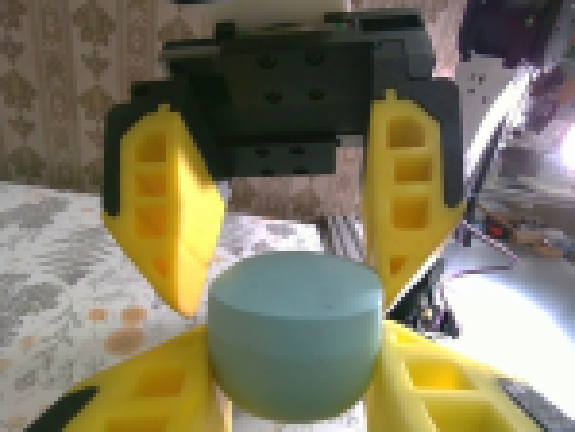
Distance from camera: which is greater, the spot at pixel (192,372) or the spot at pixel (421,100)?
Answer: the spot at pixel (421,100)
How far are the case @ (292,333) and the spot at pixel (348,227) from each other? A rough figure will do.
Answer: 671 mm
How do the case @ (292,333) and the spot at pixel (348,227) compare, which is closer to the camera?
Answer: the case @ (292,333)
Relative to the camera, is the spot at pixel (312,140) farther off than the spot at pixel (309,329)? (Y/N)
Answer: Y
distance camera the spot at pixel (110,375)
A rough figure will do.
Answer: 66 mm
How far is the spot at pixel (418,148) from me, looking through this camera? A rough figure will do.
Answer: 103 mm
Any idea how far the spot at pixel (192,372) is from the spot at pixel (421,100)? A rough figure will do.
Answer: 96 mm
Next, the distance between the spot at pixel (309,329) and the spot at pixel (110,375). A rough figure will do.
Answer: 39 mm
